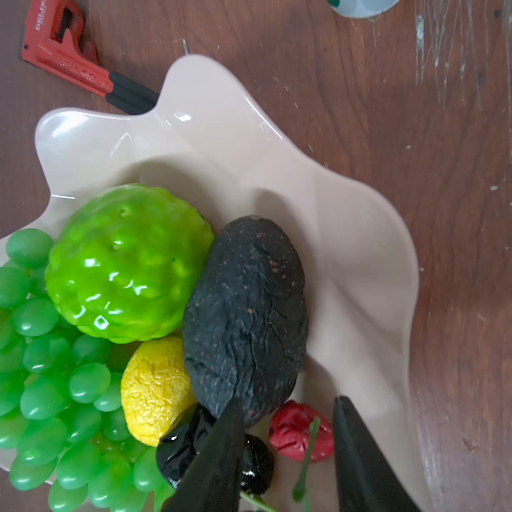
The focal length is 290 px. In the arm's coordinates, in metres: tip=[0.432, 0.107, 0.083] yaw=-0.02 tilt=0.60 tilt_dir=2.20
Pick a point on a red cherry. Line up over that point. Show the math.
Red cherry: at (298, 432)
Going straight down, the gripper lands at: (322, 362)
Offset right in the image ≈ -0.006 m
Offset up in the image ≈ -0.024 m
Image right, in the arm's axes = (cos(yaw), sin(yaw)) = (cos(-0.02), sin(-0.02)) = (1.000, -0.020)
Image up, in the arm's axes = (-sin(yaw), cos(yaw)) = (0.020, 1.000)
Move = offset right × image right + offset up × image up = -0.006 × (1.000, -0.020) + (-0.024) × (0.020, 1.000) = (-0.006, -0.024) m
New position = tip + move = (0.432, 0.107) + (-0.006, -0.024) = (0.426, 0.083) m
Distance to move = √((-0.006)² + (-0.024)²) = 0.025 m
Lined up already (within 0.02 m)? 0.025 ≥ 0.02, so no
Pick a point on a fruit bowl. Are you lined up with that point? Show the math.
Fruit bowl: at (360, 248)
Going straight down, the gripper lands at: (322, 362)
Offset right in the image ≈ 0.022 m
Offset up in the image ≈ 0.050 m
Image right, in the arm's axes = (cos(yaw), sin(yaw)) = (cos(-0.02), sin(-0.02)) = (1.000, -0.020)
Image up, in the arm's axes = (-sin(yaw), cos(yaw)) = (0.020, 1.000)
Move = offset right × image right + offset up × image up = 0.022 × (1.000, -0.020) + 0.050 × (0.020, 1.000) = (0.023, 0.050) m
New position = tip + move = (0.432, 0.107) + (0.023, 0.050) = (0.455, 0.157) m
Distance to move = √(0.023² + 0.050²) = 0.055 m
Lined up (within 0.02 m)? 0.055 ≥ 0.02, so no
